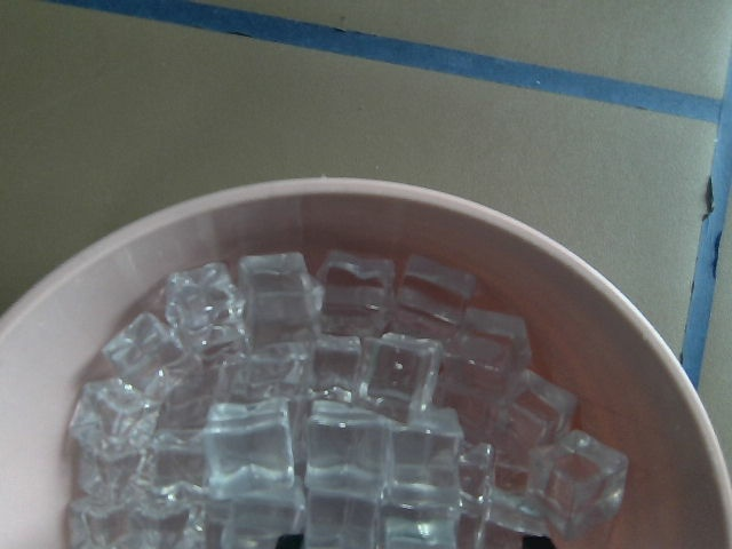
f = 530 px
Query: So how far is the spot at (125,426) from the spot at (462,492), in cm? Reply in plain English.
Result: The distance is about 10.9cm.
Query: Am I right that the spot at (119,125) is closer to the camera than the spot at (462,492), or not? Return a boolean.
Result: False
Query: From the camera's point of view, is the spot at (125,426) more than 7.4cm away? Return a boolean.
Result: True
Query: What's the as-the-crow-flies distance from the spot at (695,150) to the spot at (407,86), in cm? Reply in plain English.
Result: 13.0cm
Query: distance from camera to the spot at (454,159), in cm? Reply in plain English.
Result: The depth is 22.3cm.
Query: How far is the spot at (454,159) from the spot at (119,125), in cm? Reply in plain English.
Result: That's roughly 13.7cm.
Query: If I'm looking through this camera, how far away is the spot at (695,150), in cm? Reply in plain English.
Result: Around 23.1cm.
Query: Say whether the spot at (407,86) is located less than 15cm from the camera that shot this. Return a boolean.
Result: False
